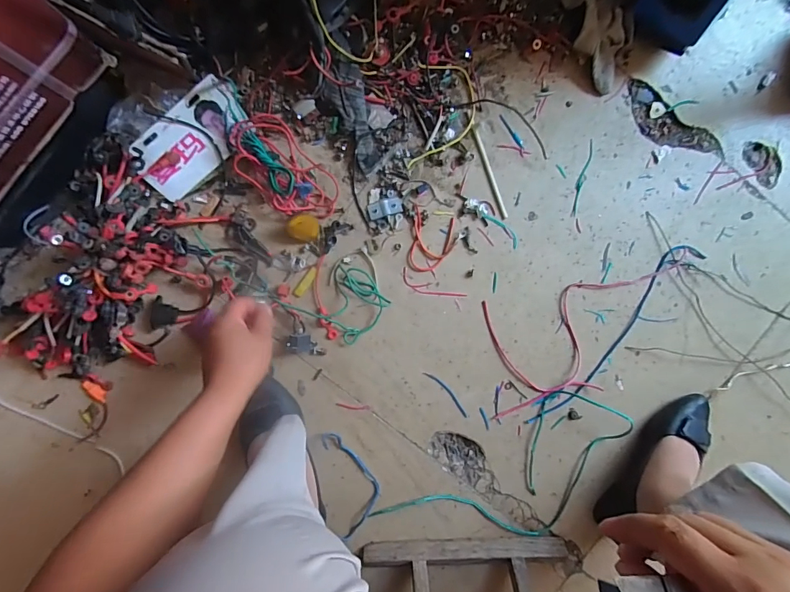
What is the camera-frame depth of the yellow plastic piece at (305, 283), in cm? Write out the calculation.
Edge pixels: (315, 267), (295, 296)
Actual span across the view ≈ 4.9 cm
Span in the image = √((315 − 295)² + (296 − 267)²) = 35 px
Focal length ≈ 410 px
Depth = focal length × actual span ÷ span in the image = 410 × 4.9 ÷ 35 = 57.4 cm
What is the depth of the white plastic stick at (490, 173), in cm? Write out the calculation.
Edge pixels: (473, 126), (505, 219)
Actual span across the view ≈ 13.8 cm
Span in the image = √((505 − 473)² + (219 − 126)²) = 98 px
Depth = focal length × actual span ÷ span in the image = 410 × 13.8 ÷ 98 = 57.7 cm
